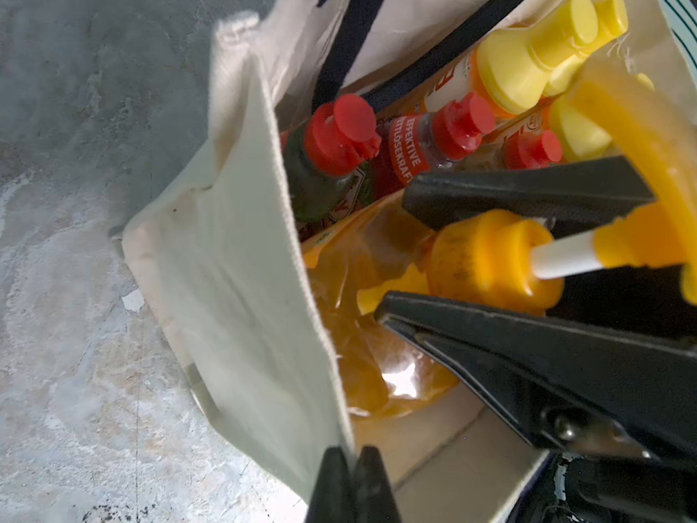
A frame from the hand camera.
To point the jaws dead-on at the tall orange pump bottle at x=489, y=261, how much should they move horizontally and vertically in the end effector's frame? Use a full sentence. The sideways and vertical offset from the gripper's axis to the tall orange pump bottle at x=489, y=261 is 1.6 inches to the right and 1.4 inches up.
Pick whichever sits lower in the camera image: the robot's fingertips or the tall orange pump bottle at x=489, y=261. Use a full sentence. In the camera image, the robot's fingertips appear lower than the tall orange pump bottle at x=489, y=261.
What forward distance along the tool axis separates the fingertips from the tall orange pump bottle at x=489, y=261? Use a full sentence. The tall orange pump bottle at x=489, y=261 lies ahead of the gripper tips, along the gripper axis, by 1.3 inches.
